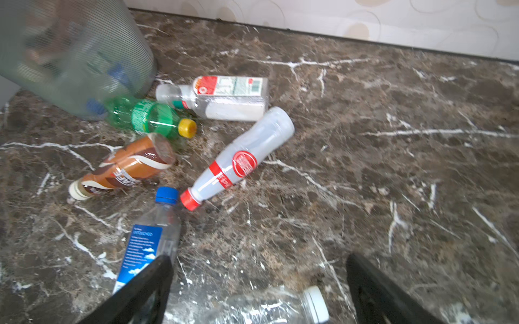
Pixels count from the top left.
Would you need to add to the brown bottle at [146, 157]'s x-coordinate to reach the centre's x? Yes.
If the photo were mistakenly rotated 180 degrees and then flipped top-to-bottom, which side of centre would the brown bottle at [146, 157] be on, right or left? Right.
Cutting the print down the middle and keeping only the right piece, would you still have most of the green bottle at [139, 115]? No.
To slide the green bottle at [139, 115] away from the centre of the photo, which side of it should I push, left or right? Right.
